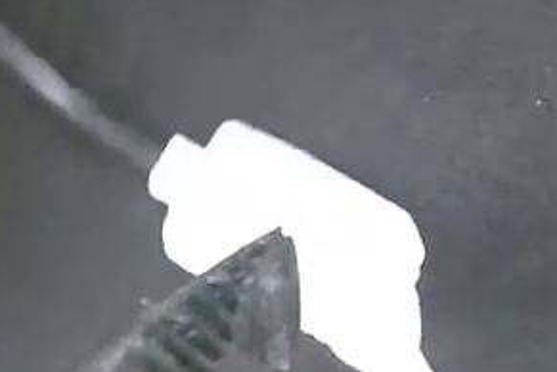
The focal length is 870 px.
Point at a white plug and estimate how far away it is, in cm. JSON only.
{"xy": [245, 186], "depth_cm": 19.1}
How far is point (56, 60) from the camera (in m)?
0.18
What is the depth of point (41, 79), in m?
0.18
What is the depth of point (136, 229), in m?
0.19
